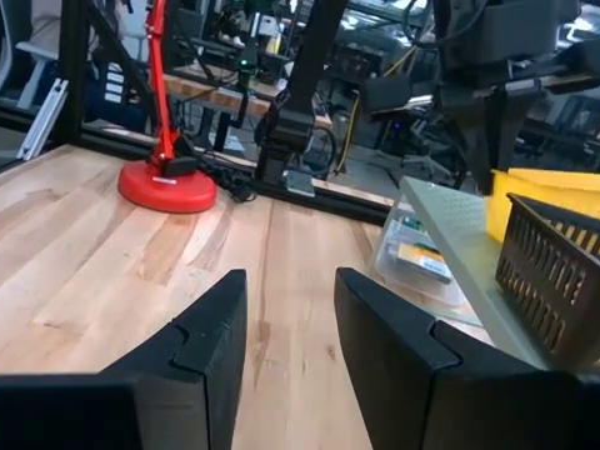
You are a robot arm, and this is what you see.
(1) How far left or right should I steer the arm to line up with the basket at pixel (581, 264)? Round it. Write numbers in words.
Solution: right: twelve centimetres
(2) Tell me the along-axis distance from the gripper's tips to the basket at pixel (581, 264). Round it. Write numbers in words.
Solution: six centimetres
